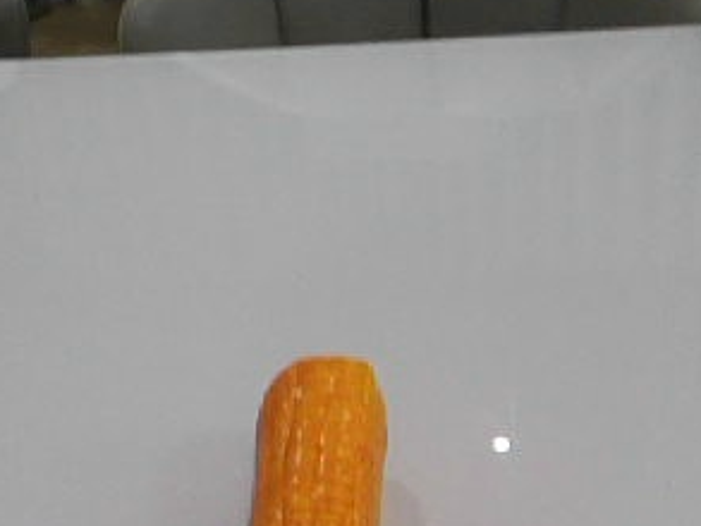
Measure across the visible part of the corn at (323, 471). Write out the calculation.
True span ~ 3.9 cm
Endpoints: (256, 466), (380, 476)
Span in pixels = sqrt((380 - 256)**2 + (476 - 466)**2) = 124 px
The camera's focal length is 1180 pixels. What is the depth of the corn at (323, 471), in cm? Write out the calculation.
Depth = focal length * true span / span in pixels = 1180 * 3.9 / 124 = 37.1 cm
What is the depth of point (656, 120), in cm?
71.9
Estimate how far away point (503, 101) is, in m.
0.761
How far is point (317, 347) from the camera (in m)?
0.503
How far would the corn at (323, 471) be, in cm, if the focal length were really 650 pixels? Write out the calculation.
Depth = focal length * true span / span in pixels = 650 * 3.9 / 124 = 20.4 cm
